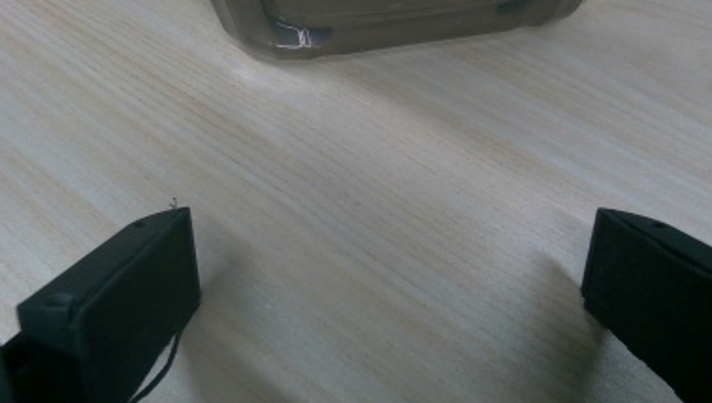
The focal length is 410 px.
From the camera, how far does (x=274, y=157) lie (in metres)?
0.12

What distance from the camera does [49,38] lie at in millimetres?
136

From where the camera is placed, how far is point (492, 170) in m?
0.11

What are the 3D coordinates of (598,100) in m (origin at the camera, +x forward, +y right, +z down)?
(0.125, 0.074, -0.031)

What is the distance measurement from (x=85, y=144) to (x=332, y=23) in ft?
0.28

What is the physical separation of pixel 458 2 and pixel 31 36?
0.15 meters

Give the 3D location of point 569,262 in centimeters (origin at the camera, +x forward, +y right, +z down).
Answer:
(10.3, 5.4, 1.5)

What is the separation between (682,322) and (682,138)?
0.255 feet

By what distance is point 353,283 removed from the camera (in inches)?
3.95

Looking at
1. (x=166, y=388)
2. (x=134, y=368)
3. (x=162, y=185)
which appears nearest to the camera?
(x=134, y=368)

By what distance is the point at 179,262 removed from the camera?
75 mm

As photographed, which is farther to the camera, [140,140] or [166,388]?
[140,140]

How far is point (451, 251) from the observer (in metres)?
0.10

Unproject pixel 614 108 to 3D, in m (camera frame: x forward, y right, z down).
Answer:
(0.124, 0.079, -0.028)

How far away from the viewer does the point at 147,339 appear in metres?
0.07

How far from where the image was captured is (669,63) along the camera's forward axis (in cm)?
13.2

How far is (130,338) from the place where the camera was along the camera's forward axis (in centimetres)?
6.1

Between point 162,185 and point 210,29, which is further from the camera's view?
point 210,29

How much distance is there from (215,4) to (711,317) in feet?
0.43

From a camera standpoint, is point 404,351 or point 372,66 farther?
point 372,66

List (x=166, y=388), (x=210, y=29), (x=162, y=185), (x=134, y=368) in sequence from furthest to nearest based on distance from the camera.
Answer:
(x=210, y=29)
(x=162, y=185)
(x=166, y=388)
(x=134, y=368)

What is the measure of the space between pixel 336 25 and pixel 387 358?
0.10 m

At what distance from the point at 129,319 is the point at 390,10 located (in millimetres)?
122
